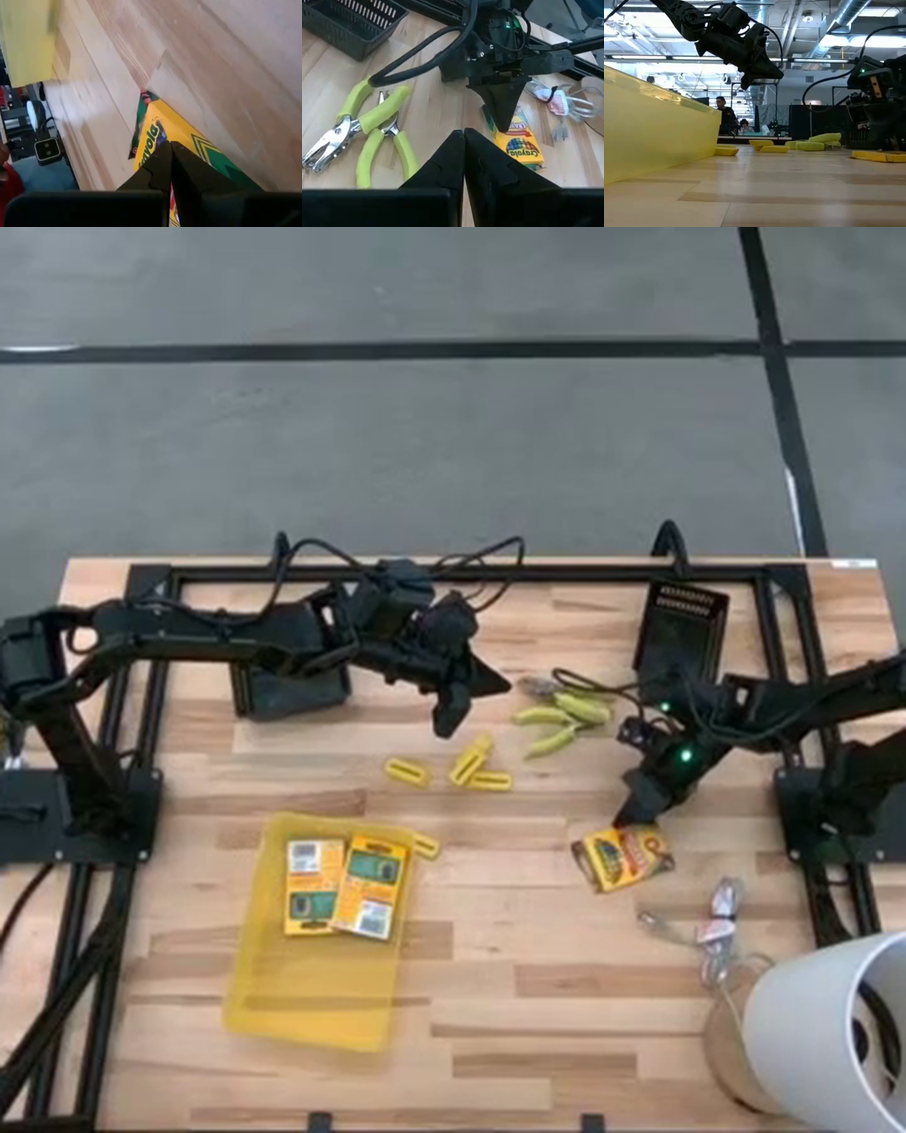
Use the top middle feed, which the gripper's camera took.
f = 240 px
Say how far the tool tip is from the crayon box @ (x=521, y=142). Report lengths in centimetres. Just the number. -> 26
